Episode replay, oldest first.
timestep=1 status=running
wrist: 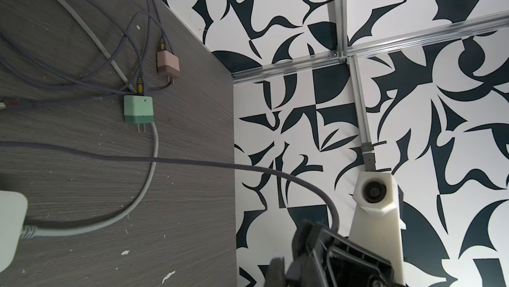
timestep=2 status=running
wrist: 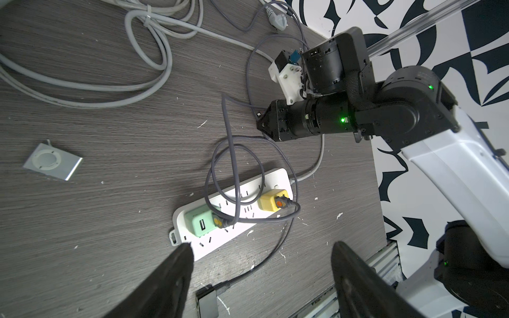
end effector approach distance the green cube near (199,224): 10.2cm
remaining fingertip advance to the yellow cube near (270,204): 16.8cm
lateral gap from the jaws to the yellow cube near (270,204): 2.1cm to the right
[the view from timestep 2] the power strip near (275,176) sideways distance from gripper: 3.4cm to the right
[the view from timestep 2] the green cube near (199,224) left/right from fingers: 7.6cm to the left
